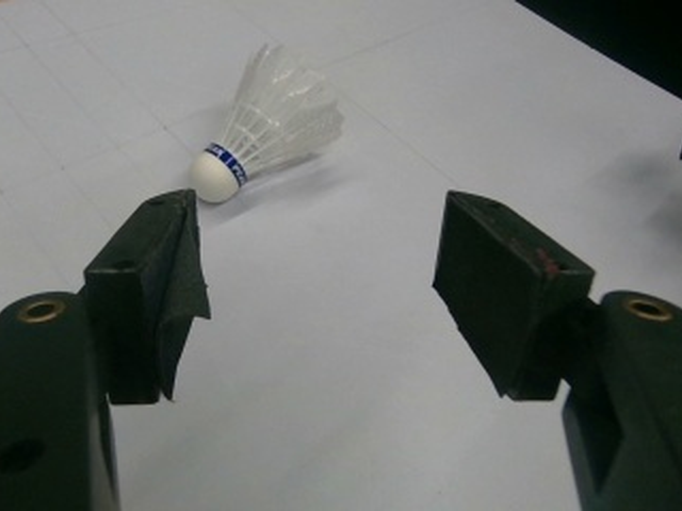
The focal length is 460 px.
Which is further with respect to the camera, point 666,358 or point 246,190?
point 246,190

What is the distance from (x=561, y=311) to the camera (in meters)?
0.08

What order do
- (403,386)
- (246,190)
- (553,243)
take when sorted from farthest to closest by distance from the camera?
(246,190) > (403,386) > (553,243)

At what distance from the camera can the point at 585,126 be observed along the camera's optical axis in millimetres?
370

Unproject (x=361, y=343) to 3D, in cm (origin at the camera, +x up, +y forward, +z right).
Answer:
(-4.0, 20.9, 0.8)

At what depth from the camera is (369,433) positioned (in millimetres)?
186

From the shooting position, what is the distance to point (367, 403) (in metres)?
0.19

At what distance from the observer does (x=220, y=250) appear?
0.709ft

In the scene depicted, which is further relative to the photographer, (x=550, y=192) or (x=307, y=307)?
(x=550, y=192)

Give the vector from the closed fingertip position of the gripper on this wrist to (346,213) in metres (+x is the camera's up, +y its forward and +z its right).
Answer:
(0.018, 0.145, 0.008)

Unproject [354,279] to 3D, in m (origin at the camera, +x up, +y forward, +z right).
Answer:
(-0.012, 0.228, 0.006)

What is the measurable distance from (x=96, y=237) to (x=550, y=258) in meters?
0.19

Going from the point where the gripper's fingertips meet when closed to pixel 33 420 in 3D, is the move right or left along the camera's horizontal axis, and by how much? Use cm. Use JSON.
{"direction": "left", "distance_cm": 3.1}

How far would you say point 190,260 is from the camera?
9.7 cm

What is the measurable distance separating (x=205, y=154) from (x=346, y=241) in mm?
83

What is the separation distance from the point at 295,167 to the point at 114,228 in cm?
10.4

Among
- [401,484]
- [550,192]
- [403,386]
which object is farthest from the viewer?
[550,192]

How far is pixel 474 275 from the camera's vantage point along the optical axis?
100 millimetres

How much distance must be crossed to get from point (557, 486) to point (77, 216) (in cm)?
23.9

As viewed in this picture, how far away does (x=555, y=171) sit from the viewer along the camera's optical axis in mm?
326

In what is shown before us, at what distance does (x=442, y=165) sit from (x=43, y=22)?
0.888 feet

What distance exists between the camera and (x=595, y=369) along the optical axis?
0.253 feet

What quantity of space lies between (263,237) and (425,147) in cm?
13.4

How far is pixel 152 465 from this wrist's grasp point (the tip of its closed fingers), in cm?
11.1

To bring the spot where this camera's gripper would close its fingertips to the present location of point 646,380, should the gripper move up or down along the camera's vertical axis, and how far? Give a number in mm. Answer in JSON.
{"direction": "down", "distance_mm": 21}

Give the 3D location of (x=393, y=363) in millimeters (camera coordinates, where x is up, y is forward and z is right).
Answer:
(-48, 208, 22)

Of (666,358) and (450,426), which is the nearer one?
(666,358)
